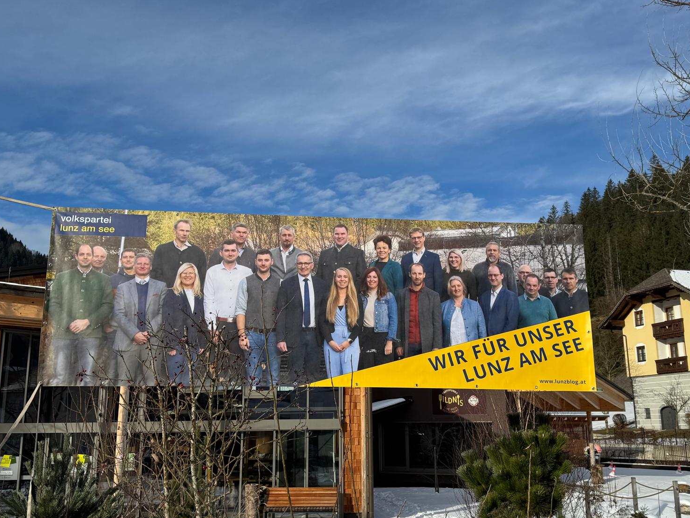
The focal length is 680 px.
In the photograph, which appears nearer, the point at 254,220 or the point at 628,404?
the point at 254,220

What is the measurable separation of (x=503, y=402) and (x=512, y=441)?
1455 cm

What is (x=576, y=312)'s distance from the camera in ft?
54.2

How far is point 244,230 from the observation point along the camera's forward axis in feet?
51.7

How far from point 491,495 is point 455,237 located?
9.97 m

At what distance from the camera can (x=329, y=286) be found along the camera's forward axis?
15.8m

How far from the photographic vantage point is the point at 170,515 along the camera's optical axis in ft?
17.7

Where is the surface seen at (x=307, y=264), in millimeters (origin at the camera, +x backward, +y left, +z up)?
(-15838, 863, -137)

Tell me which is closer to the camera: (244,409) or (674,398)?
(244,409)

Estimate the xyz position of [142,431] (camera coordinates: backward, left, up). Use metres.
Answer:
(-5.91, 1.75, -1.49)

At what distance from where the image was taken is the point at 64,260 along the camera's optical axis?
15193 millimetres

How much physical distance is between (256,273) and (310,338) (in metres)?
1.92

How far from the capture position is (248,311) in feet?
50.1

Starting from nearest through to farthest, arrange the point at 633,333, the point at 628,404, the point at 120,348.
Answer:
the point at 120,348, the point at 633,333, the point at 628,404

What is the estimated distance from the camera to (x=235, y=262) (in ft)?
51.1

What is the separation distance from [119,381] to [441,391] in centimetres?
1244

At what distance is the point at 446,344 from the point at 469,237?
2708mm

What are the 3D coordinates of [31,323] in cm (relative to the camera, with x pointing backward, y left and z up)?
(-1589, 728, -150)

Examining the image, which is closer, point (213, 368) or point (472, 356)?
point (213, 368)

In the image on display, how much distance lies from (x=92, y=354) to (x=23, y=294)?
2045mm

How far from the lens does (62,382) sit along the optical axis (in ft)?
47.8

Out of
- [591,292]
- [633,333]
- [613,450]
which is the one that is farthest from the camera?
[591,292]

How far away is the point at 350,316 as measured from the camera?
1571cm
